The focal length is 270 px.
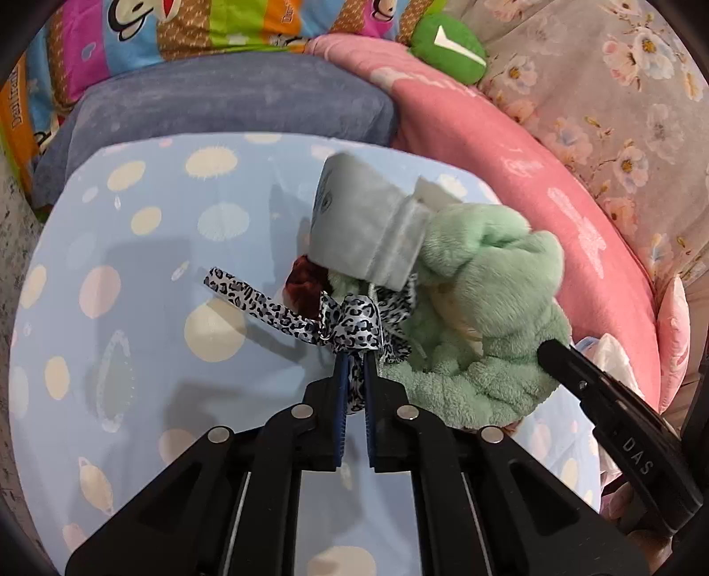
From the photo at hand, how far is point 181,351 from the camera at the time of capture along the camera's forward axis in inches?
6.19

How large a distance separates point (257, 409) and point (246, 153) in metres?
0.27

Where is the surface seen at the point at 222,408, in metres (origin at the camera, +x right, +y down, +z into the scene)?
(-0.086, 0.079, 0.150)

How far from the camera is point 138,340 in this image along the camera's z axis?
147 mm

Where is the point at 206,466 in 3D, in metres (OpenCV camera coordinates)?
(-0.038, 0.046, 0.051)

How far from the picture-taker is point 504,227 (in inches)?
5.73

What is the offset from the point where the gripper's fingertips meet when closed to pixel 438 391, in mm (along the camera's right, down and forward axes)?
(48, 25, 13)

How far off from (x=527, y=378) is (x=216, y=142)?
38.4cm

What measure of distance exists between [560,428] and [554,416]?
23mm

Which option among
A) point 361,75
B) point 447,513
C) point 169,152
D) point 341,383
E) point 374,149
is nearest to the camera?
point 447,513

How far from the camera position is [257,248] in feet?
0.71

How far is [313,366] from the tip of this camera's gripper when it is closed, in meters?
0.07

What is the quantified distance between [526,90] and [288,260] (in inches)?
46.74

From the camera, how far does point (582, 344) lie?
0.35 m

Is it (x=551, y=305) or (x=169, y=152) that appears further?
(x=169, y=152)

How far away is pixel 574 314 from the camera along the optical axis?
411 mm

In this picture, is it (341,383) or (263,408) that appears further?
(263,408)

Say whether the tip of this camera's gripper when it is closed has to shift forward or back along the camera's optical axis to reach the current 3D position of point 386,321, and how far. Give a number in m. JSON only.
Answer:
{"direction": "forward", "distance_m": 0.028}

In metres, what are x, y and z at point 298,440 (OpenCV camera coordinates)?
(-0.017, 0.045, 0.070)

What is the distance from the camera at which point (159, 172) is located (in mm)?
222

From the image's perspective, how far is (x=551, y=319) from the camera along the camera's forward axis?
13.2 cm

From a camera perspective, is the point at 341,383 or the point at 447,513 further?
the point at 341,383

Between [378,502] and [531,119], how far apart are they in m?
1.29

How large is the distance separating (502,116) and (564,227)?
0.60 meters

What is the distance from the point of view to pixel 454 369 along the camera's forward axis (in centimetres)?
15.9

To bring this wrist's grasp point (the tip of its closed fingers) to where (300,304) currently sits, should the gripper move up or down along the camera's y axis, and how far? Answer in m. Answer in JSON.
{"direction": "up", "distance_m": 0.023}

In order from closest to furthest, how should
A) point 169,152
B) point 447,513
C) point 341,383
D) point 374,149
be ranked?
point 447,513 → point 341,383 → point 169,152 → point 374,149
